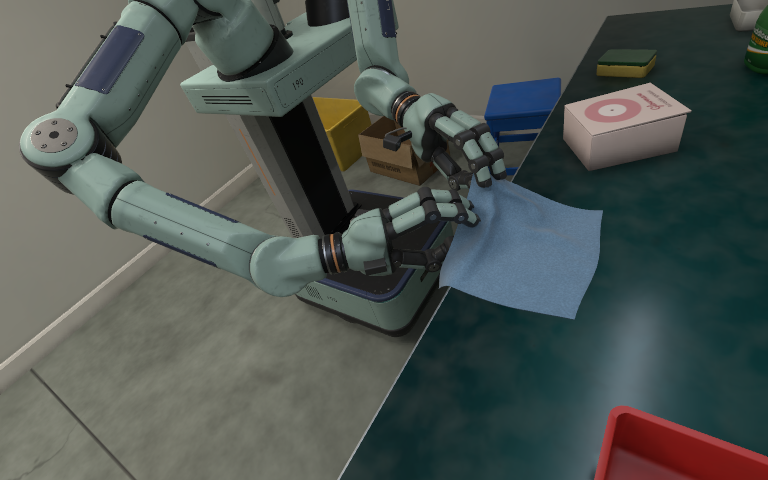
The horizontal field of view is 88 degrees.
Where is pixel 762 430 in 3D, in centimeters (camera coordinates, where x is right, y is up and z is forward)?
(32.0, -16.1, 33.6)

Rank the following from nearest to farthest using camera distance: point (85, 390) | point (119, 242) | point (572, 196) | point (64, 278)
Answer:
point (572, 196)
point (85, 390)
point (64, 278)
point (119, 242)

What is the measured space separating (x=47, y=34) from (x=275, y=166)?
4.158ft

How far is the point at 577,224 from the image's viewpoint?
0.56m

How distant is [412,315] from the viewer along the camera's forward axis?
1.34 meters

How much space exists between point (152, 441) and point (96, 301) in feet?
3.10

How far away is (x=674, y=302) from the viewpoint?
439 millimetres

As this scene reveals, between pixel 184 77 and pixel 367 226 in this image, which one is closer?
pixel 367 226

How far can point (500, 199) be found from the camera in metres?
0.58

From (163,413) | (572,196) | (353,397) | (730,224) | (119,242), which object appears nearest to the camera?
(730,224)

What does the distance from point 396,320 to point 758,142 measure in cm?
96.6

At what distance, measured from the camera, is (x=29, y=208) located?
168.3 cm

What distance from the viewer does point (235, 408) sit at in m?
1.37

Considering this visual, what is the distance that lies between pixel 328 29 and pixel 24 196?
156.6 centimetres

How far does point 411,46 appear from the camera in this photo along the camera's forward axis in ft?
7.17

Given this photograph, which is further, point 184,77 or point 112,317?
point 184,77

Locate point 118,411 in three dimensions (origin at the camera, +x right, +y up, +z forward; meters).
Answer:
(-0.993, -0.642, 1.486)

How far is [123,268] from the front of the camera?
2.03m

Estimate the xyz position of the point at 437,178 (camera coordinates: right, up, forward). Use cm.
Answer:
(27.9, 32.1, 207.3)

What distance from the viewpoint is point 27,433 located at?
1.52 meters

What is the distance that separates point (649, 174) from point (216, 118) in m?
2.26

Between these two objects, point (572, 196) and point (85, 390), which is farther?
point (85, 390)

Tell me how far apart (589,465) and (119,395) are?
1.74m
